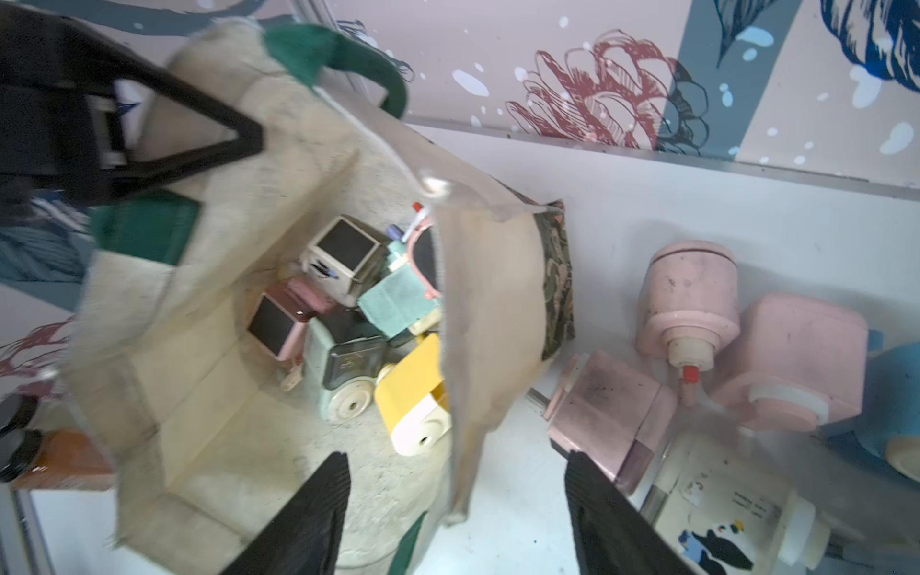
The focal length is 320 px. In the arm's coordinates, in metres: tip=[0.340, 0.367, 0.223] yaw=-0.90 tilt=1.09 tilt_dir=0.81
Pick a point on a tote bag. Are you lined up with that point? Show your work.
Tote bag: at (200, 398)
Spot straight below the gripper: (522, 504)
Error right in the image ≈ -0.245 m
Error up in the image ≈ 0.064 m
Image right, in the arm's axes = (cos(yaw), sin(yaw)) = (cos(-0.90), sin(-0.90)) = (0.622, -0.783)
Image up, in the arm's axes = (-sin(yaw), cos(yaw)) = (0.783, 0.622)
Move = error right * image right + error up * image up = -0.245 * (0.622, -0.783) + 0.064 * (0.783, 0.622) = (-0.102, 0.232) m
New position = tip + move = (0.340, 0.367) + (-0.102, 0.232) = (0.238, 0.599) m
Distance to move = sqrt((-0.102)^2 + 0.232^2) = 0.253 m
Lined up (within 0.02 m)? 0.253 >= 0.02, so no
